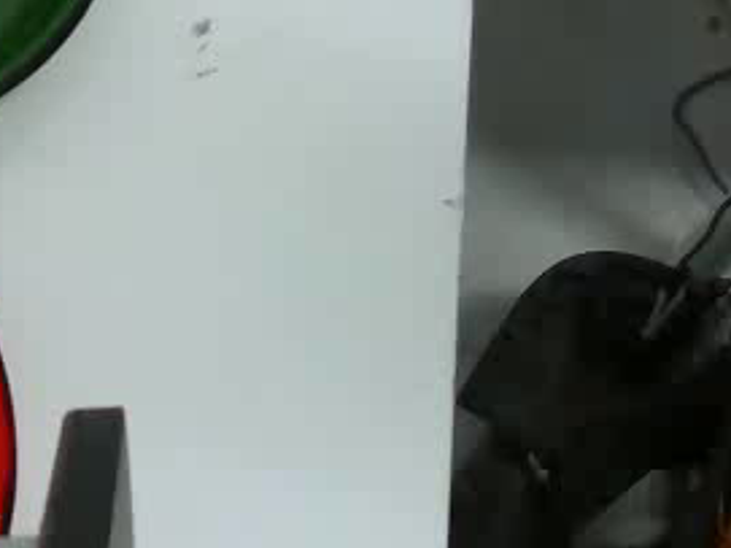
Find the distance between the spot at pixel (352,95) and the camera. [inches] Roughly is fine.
25 inches, roughly.

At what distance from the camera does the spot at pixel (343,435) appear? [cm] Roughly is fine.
Roughly 58 centimetres from the viewpoint.

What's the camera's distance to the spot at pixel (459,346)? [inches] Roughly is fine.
I'd estimate 48 inches.

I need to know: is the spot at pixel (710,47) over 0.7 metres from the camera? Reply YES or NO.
YES.

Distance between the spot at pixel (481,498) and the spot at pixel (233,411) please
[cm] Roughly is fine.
It comes to 50 centimetres.

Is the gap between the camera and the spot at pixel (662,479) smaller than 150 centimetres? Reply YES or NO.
YES.

